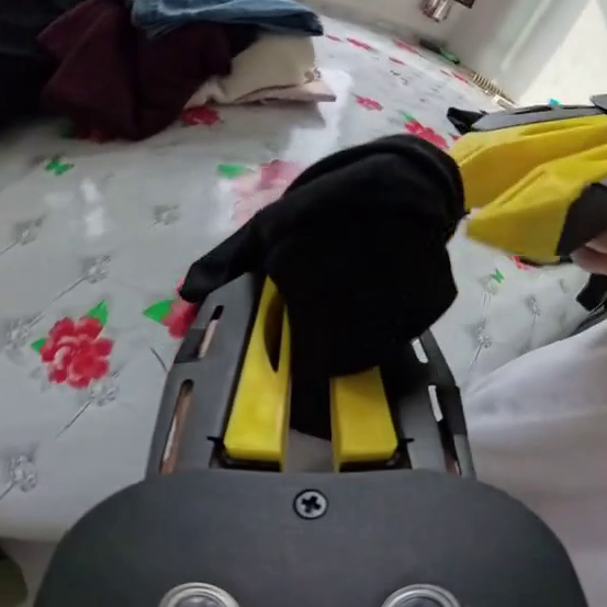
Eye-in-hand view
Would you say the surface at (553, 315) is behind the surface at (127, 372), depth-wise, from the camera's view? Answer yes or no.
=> Yes
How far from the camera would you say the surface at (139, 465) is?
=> 237 mm
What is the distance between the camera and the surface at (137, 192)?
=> 371 mm
